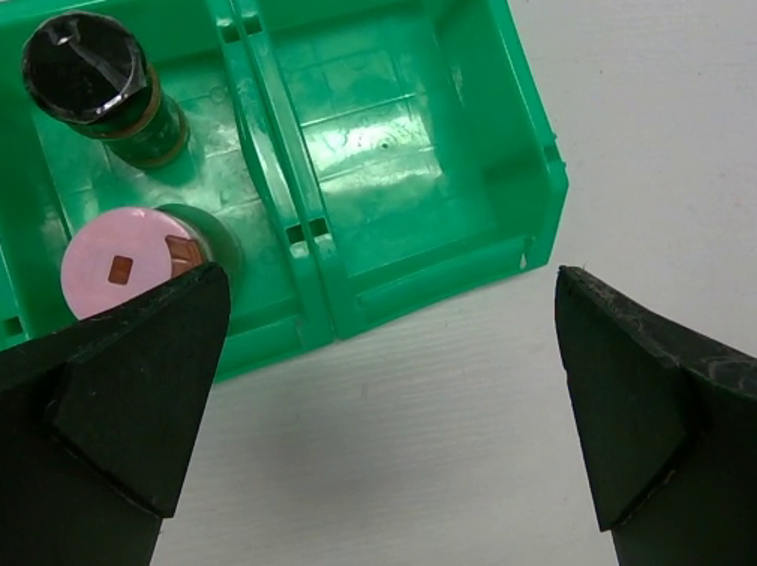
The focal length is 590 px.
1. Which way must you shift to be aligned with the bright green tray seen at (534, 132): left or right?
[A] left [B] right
B
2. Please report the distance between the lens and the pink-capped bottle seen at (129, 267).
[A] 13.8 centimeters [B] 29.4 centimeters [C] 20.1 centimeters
C
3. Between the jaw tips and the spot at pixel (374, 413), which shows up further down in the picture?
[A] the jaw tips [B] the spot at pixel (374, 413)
B
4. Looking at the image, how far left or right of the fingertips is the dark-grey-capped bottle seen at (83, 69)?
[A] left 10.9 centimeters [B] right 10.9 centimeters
A
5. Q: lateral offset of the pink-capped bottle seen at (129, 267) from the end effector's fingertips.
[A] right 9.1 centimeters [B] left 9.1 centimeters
B
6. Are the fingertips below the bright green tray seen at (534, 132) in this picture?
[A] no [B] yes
B
